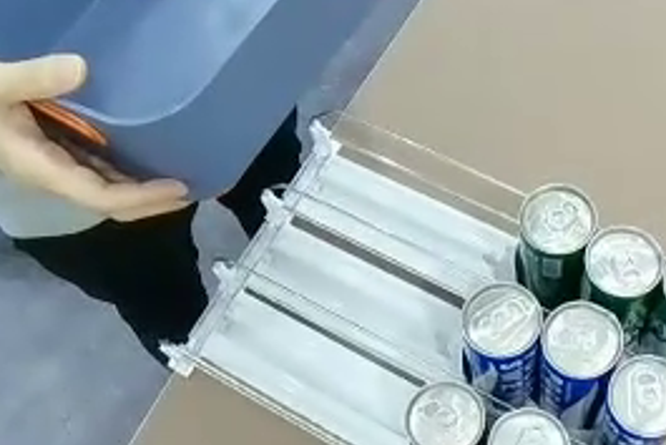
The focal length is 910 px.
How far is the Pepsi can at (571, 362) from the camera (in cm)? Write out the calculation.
Physical size ≈ 4.4 cm
Endpoints: (542, 349), (606, 378)
Apparent size = √((606 − 542)² + (378 − 349)²) = 70 px
Depth = focal length × physical size / apparent size = 910 × 4.4 / 70 = 57.2 cm
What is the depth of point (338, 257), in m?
0.746
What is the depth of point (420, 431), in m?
0.569
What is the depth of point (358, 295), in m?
0.734
